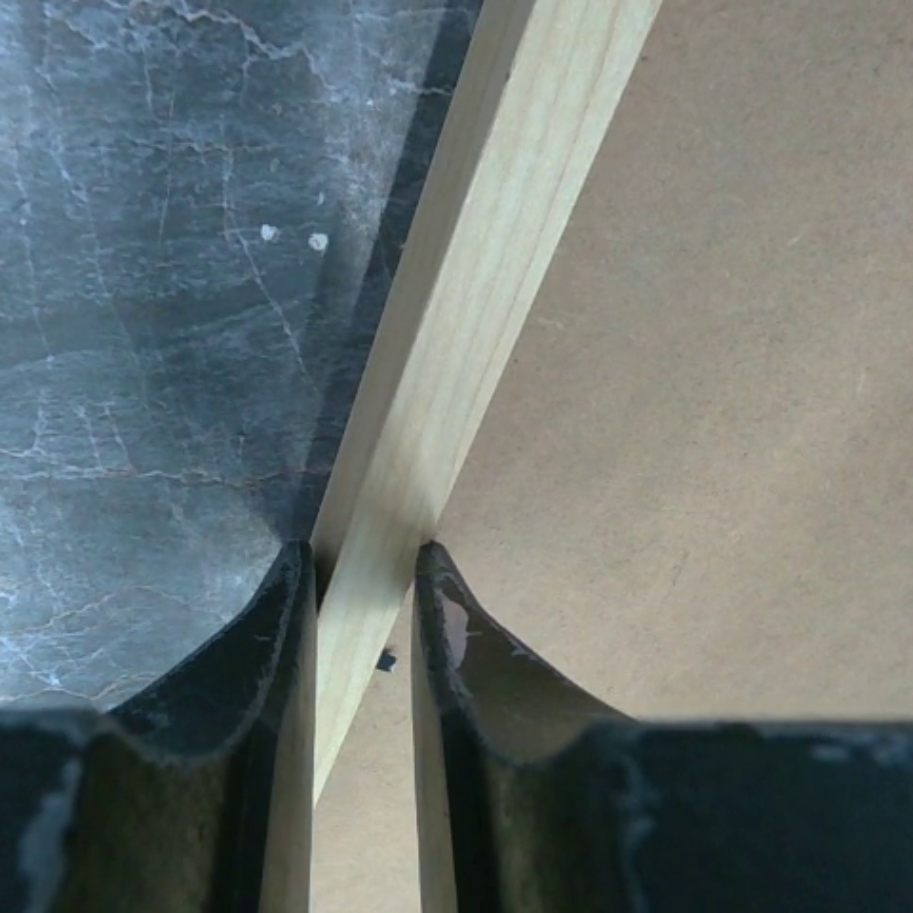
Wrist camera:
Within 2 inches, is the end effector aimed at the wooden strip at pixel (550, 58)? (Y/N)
N
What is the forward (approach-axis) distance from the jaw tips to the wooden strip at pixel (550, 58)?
Roughly 0.02 metres ahead of the tips.
